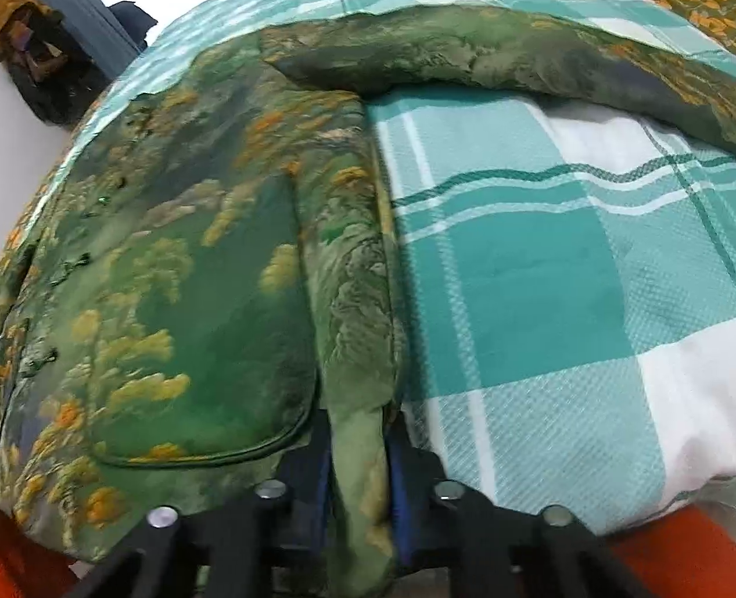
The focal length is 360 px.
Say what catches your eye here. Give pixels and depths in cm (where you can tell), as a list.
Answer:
- mustard hooded coat [16,17]
- bed [567,285]: 13.0 cm

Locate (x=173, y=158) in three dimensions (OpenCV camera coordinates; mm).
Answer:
(-164, -122, 255)

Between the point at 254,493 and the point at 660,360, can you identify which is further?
the point at 660,360

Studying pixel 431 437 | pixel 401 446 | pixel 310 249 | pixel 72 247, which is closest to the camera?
pixel 401 446

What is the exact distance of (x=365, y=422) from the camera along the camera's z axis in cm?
9.6

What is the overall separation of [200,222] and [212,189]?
0.091 ft

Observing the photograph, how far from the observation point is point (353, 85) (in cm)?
21.9

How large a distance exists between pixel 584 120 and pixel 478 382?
0.176 m

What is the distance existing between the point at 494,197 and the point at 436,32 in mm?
157

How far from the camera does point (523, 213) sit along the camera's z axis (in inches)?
5.90

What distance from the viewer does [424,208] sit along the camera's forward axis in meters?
0.166

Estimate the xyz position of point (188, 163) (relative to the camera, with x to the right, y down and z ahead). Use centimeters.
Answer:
(-13.6, -10.7, 23.5)

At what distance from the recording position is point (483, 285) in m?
0.140

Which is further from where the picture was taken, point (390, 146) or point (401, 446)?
point (390, 146)

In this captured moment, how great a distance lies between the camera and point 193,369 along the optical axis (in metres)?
0.135

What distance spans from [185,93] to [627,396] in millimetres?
491

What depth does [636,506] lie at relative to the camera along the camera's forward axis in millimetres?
88

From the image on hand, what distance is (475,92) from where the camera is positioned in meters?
0.204
